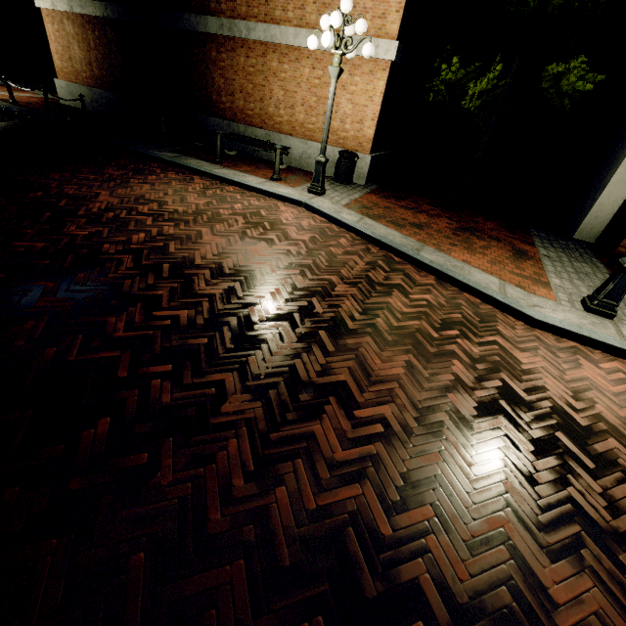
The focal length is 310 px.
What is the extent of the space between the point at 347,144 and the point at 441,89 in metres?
3.05

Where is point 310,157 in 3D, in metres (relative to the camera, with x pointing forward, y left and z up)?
(10.22, 0.08, 5.06)

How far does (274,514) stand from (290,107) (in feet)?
36.3

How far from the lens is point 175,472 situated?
213 cm

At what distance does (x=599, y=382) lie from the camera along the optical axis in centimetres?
371

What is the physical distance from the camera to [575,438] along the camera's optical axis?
2951 millimetres

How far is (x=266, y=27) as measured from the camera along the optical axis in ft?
29.7

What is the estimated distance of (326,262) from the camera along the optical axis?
17.0 ft

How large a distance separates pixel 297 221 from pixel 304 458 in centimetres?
521

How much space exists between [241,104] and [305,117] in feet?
8.07

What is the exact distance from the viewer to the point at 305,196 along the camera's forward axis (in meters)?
7.77

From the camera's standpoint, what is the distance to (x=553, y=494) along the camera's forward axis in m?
2.45

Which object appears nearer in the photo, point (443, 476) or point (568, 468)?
point (443, 476)

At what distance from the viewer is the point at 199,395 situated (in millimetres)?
2668

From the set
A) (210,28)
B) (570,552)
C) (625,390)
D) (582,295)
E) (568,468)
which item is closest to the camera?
(570,552)

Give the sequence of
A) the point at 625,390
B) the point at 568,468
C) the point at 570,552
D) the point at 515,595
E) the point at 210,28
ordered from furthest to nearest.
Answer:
the point at 210,28
the point at 625,390
the point at 568,468
the point at 570,552
the point at 515,595

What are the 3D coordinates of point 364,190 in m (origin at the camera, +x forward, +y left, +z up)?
(9.32, -1.53, 3.66)

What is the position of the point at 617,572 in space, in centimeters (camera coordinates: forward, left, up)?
(206, -201, -171)

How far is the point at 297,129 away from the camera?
33.1 feet

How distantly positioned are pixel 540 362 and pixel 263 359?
3376 mm

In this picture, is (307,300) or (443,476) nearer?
(443,476)

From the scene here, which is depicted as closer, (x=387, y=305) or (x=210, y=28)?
(x=387, y=305)

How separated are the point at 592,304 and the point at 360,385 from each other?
14.2ft
